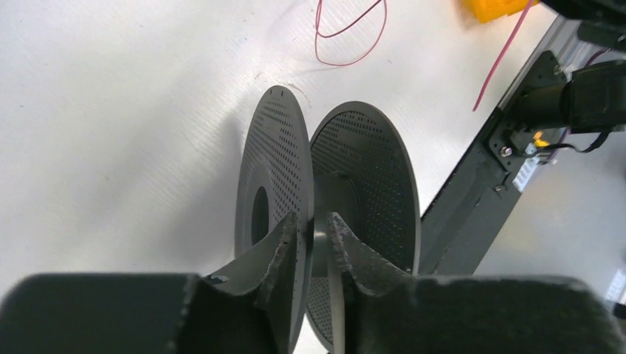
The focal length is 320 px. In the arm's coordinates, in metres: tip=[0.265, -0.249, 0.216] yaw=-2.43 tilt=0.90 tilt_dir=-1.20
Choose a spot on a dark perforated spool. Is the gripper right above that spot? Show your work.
Dark perforated spool: at (277, 169)
Going straight down, the gripper lands at: (314, 221)
Offset right in the picture ≈ -0.005 m
Offset up in the picture ≈ 0.024 m
Picture right, in the arm's axes = (cos(yaw), sin(yaw)) = (cos(-2.43), sin(-2.43)) = (-0.757, -0.653)
Picture up, in the arm's axes = (-sin(yaw), cos(yaw)) = (0.653, -0.757)
Move = offset right · picture right + offset up · picture up = -0.005 · (-0.757, -0.653) + 0.024 · (0.653, -0.757) = (0.019, -0.015) m
Target = tip + move = (0.265, -0.249) + (0.019, -0.015) = (0.284, -0.264) m
Distance to move = √(0.019² + (-0.015)²) = 0.024 m
Lined up (within 0.02 m)? 0.024 ≥ 0.02, so no
